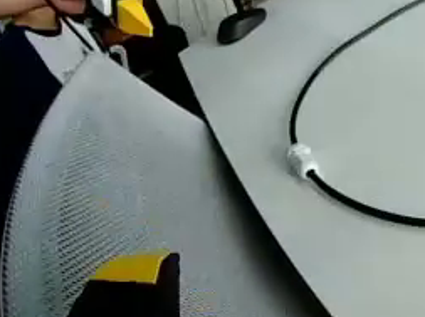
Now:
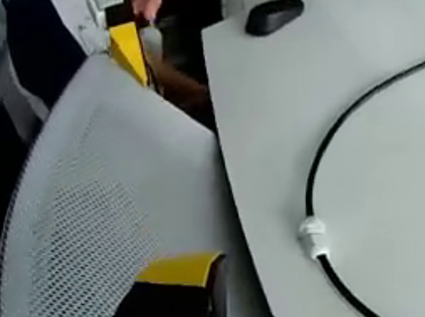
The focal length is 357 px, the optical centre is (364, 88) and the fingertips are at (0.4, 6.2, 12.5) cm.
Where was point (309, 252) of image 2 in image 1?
[298, 173]
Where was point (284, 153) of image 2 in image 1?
[266, 112]
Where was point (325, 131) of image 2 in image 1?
[300, 88]
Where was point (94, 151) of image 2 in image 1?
[91, 137]
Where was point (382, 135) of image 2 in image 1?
[351, 80]
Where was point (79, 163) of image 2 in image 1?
[78, 149]
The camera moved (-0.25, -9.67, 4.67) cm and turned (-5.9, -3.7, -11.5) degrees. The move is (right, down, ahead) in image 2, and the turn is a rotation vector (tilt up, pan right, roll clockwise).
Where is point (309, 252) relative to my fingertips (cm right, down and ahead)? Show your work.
Match in image 1: (298, 173)
Lens distortion: too large to triangulate
Depth by eye: about 25.2 cm
Right of the camera: about -4.2 cm
Down from the camera: about 12.7 cm
Offset = (right, down, depth) - fingertips = (-4.2, 12.7, 25.2) - (0.4, 6.2, 12.5) = (-4.6, 6.5, 12.7) cm
Between the fingers? no
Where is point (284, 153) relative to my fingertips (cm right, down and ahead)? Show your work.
Match in image 1: (266, 112)
Lens distortion: small
Corrected for the turn = (266, 112) rotated by (5.9, 3.7, 11.5) degrees = (291, 58)
Shift in y = 58 - 153 = -95 px
Pixels from centre = 58 - 88 = -30 px
Depth = (focal length * move down - pixels from centre * move ahead) / shift = (357 * (-9.67) - (-30) * 4.67) / (-95) = (-3452.19 - (-140.1)) / (-95) = -3312.09 / (-95) = 34.9 cm
Right of the camera: about -8.0 cm
Down from the camera: about 6.6 cm
Offset = (right, down, depth) - fingertips = (-8.0, 6.6, 34.9) - (0.4, 6.2, 12.5) = (-8.4, 0.4, 22.4) cm
Between the fingers? no
